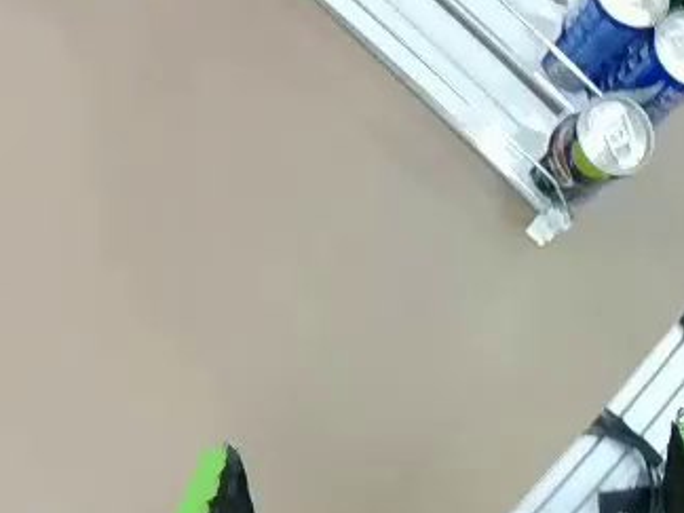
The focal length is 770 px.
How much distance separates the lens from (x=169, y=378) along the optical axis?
55.0 cm

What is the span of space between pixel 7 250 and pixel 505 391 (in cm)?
39.6

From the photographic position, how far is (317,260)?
22.19 inches

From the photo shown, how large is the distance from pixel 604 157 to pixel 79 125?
0.388 m

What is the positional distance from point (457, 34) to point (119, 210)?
0.294 m

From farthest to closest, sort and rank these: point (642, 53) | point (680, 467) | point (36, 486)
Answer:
point (36, 486) → point (642, 53) → point (680, 467)

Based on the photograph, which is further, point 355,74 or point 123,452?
point 355,74

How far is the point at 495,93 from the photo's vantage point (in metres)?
0.576

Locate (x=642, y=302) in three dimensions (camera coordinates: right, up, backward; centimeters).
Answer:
(23.6, -3.7, -56.9)

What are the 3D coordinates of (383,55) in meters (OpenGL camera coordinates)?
(0.031, 0.155, -0.576)

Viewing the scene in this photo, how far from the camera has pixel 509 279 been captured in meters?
0.567

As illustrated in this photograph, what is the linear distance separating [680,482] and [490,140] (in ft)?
1.549

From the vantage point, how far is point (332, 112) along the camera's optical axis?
0.576 m

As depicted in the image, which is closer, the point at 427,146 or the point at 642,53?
the point at 642,53

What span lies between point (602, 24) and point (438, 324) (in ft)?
0.804

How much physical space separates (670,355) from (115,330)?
52.4 centimetres

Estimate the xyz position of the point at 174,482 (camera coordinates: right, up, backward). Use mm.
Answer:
(-125, -166, -542)

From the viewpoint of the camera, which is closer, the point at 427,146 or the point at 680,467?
the point at 680,467

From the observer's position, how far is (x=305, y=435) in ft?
1.800

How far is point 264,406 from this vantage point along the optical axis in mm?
550

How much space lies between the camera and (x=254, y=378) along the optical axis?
552 mm

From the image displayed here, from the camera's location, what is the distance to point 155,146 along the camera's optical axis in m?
0.568

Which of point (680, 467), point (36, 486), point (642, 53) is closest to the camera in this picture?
point (680, 467)
